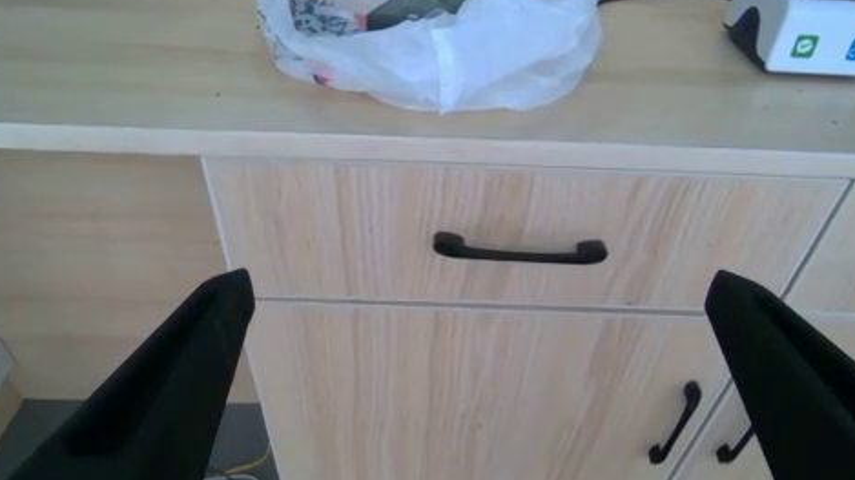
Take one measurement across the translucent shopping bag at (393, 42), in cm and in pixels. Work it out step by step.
Actual span ≈ 24.2 cm
Edge pixels: (267, 42), (598, 42)
Span in the image = 598 - 267 = 331 px
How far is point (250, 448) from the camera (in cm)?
127.6
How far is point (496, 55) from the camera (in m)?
0.369
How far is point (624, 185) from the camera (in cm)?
42.7
